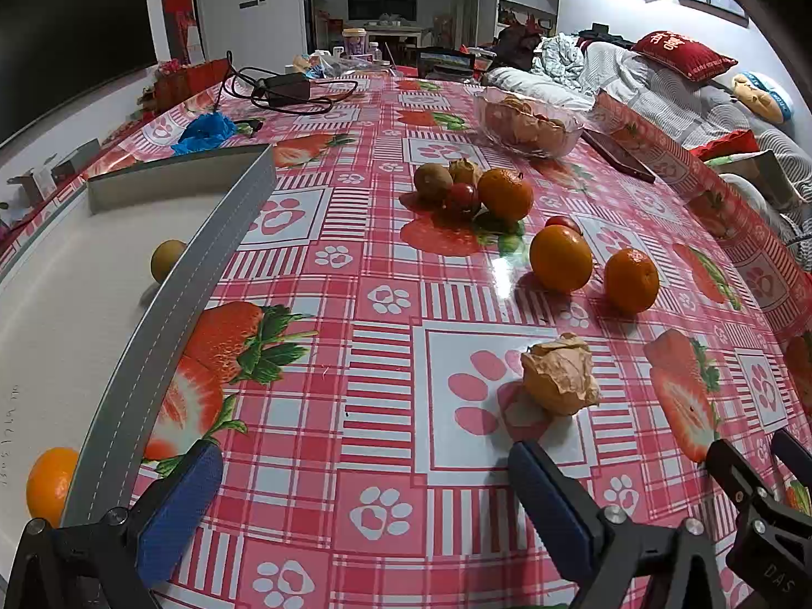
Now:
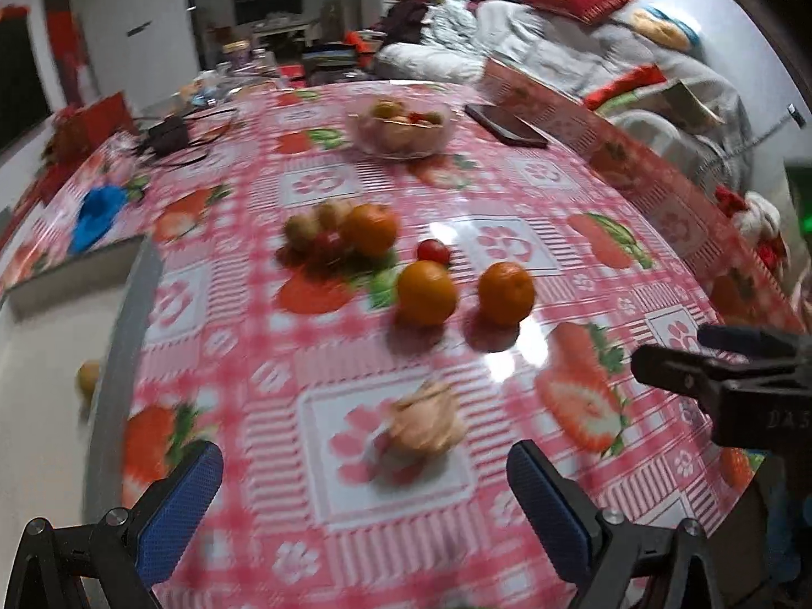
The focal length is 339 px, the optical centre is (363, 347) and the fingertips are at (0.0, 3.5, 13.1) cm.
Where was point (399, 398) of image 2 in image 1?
[537, 344]
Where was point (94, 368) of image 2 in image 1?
[178, 250]
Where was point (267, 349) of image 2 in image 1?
[386, 273]
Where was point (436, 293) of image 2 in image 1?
[575, 254]
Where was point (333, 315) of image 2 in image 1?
[461, 260]
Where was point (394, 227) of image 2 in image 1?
[529, 196]
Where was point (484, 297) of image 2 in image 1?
[610, 280]
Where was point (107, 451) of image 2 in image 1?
[164, 338]
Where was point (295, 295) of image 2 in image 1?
[420, 234]
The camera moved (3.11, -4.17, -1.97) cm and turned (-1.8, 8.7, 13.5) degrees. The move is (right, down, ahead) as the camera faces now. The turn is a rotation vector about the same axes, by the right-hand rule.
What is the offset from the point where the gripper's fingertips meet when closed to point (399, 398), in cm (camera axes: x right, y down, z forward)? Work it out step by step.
Match in image 1: (537, 344)
Lens distortion: large, but it has little effect on this depth
Corrected for the turn = (537, 344) rotated by (1.8, -8.7, -13.5) degrees = (471, 302)
Parallax in y = 302 - 398 = -96 px
Pixels from centre = 302 - 347 = -45 px
Depth = (focal length · move down - pixels from centre · move ahead) / parallax = (339 · (-4.17) - (-45) · (-1.97)) / (-96) = (-1413.63 - 88.65) / (-96) = -1502.28 / (-96) = 15.6 cm
Right of the camera = (x - centre x) · depth / focal length = (399 - 363) · 15.6 / 339 = 1.7 cm
Down from the camera = (y - centre y) · depth / focal length = (398 - 347) · 15.6 / 339 = 2.3 cm
From the fingertips = (right, down, depth) - fingertips = (1.7, 2.3, 15.6) - (0.0, 3.5, 13.1) = (1.7, -1.2, 2.5) cm
Between the fingers? no
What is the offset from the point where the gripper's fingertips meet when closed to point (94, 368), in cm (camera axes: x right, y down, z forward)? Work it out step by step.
Match in image 1: (178, 250)
Lens distortion: too large to triangulate
Depth by eye ≈ 14.8 cm
Right of the camera ≈ -15.3 cm
Down from the camera ≈ 1.2 cm
From the fingertips = (right, down, depth) - fingertips = (-15.3, 1.2, 14.8) - (0.0, 3.5, 13.1) = (-15.3, -2.3, 1.7) cm
Between the fingers? no
